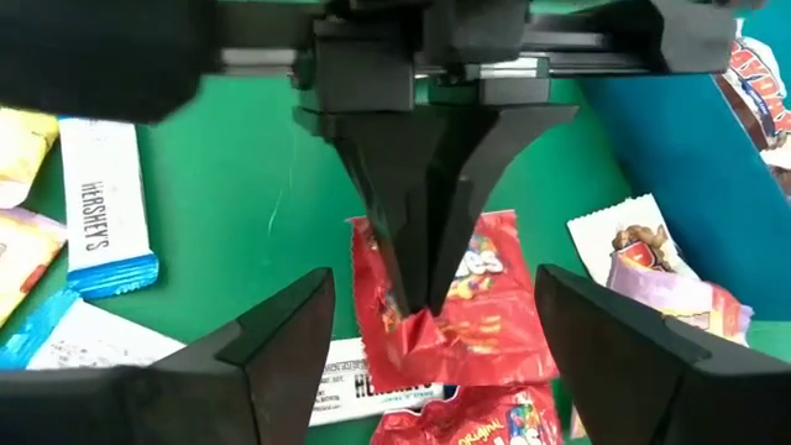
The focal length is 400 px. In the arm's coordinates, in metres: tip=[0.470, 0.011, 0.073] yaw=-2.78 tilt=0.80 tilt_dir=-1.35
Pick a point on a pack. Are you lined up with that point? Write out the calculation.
Pack: at (496, 308)
Spot straight below the gripper: (415, 309)
Error right in the image: about 0.035 m
Error up in the image: about 0.006 m
Image right, in the arm's axes = (cos(yaw), sin(yaw)) = (cos(-2.78), sin(-2.78)) = (-0.935, -0.354)
Image up, in the arm's axes = (-sin(yaw), cos(yaw)) = (0.354, -0.935)
Move = error right * image right + error up * image up = 0.035 * (-0.935, -0.354) + 0.006 * (0.354, -0.935) = (-0.031, -0.018) m
Goal = tip + move = (0.470, 0.011) + (-0.031, -0.018) = (0.439, -0.007) m
Length of the move = sqrt((-0.031)^2 + (-0.018)^2) = 0.036 m
Lined up (within 0.02 m)? 0.036 >= 0.02, so no
